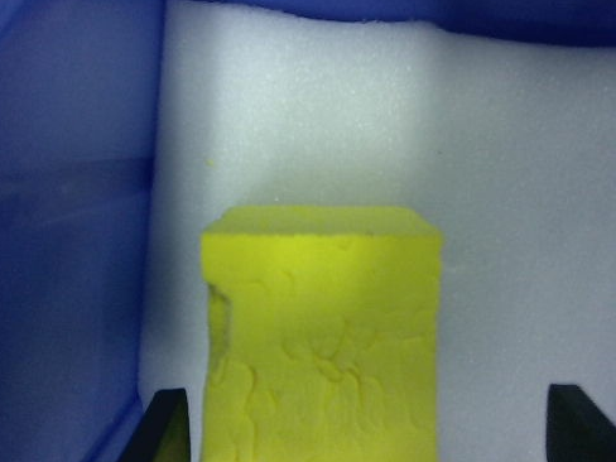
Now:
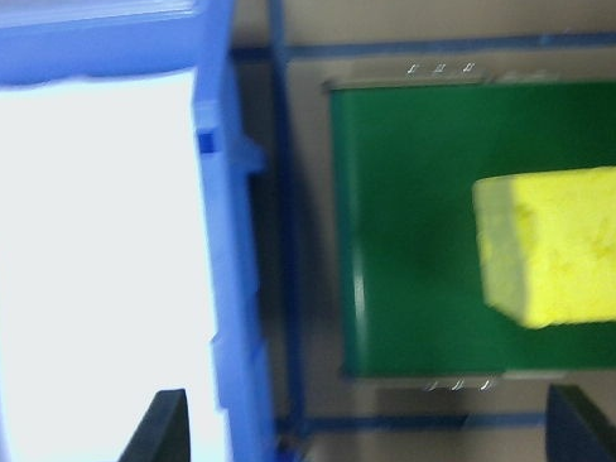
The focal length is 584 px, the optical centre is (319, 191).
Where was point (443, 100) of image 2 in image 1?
out of view
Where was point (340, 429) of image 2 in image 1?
out of view
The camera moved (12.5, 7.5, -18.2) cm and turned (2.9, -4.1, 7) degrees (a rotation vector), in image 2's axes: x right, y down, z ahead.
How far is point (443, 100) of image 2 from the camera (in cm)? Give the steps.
Match in image 1: out of view, so can't triangulate
Estimated depth ≈ 32.9 cm
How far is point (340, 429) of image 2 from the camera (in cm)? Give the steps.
Match in image 1: out of view, so can't triangulate
Estimated depth ≈ 39.4 cm
